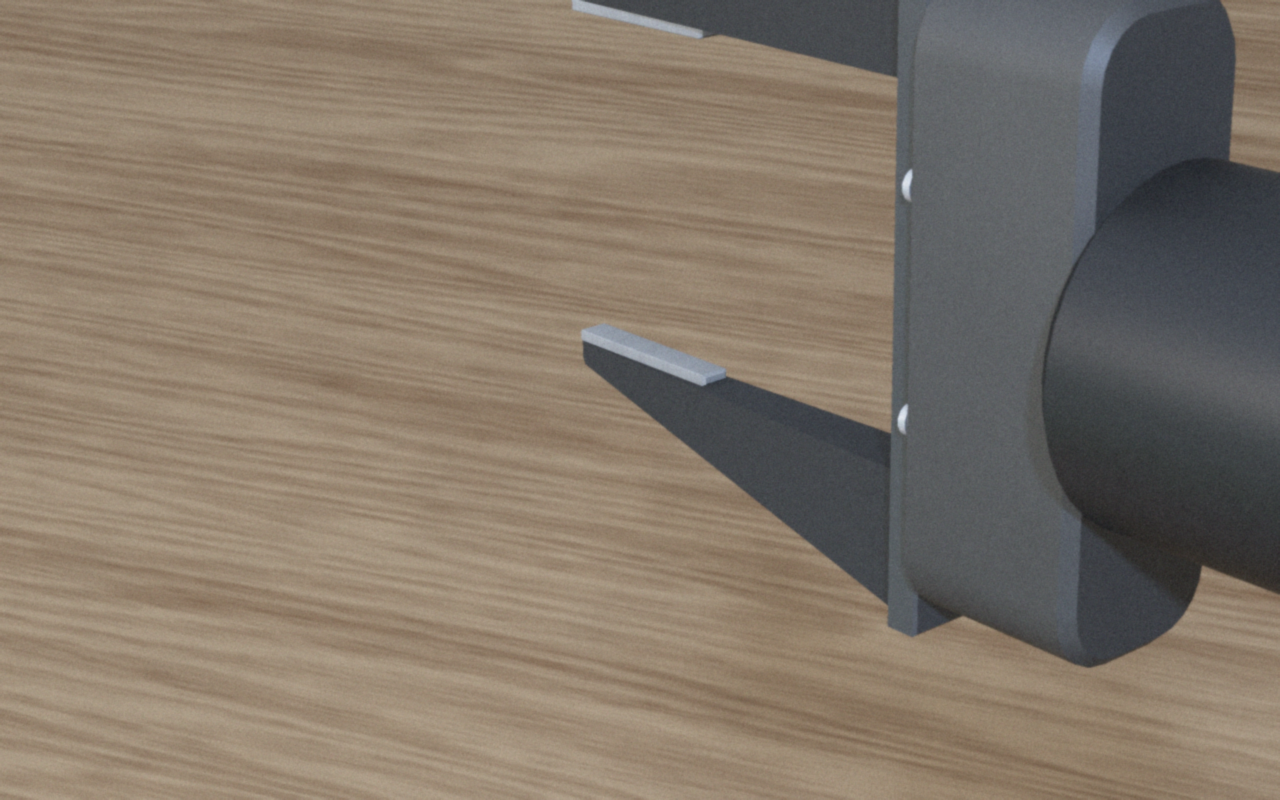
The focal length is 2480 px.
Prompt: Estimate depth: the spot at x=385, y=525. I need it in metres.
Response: ~1.7 m

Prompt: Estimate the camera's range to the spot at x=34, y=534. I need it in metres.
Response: ~1.7 m

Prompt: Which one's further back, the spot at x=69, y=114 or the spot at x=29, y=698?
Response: the spot at x=69, y=114

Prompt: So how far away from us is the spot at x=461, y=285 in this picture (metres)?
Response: ~1.8 m

